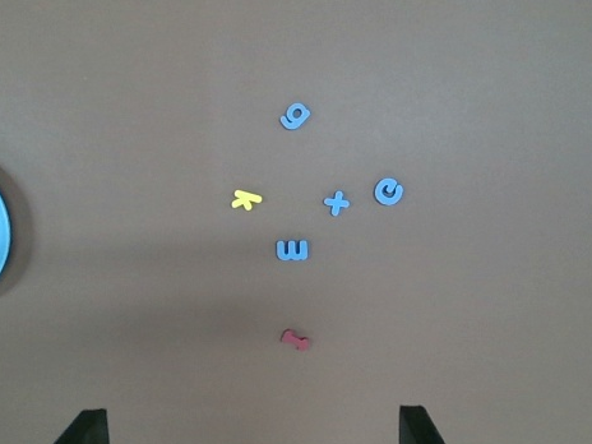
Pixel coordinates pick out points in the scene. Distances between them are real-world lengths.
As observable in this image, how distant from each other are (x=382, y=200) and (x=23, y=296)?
0.470 m

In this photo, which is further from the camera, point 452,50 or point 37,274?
point 37,274

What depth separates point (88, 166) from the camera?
1.973 feet

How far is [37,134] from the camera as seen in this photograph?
59.9cm

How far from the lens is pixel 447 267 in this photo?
1.975 feet

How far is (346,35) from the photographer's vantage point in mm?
577

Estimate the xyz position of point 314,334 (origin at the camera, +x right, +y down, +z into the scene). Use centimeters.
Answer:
(2.3, 14.2, 61.6)

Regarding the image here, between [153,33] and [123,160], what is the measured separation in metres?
0.154

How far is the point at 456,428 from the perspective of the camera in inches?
24.54

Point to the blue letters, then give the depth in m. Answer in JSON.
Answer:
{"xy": [294, 250], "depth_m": 0.599}

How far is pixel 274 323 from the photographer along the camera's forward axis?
2.020ft

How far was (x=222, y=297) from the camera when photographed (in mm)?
614

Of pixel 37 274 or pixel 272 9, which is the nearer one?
pixel 272 9

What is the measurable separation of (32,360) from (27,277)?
11.1 centimetres

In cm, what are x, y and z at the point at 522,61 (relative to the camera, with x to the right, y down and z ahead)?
(26.0, -18.4, 57.4)

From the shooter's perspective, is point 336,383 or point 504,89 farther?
point 336,383

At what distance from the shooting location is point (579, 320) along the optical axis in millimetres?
604

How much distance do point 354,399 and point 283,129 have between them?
35.0 cm
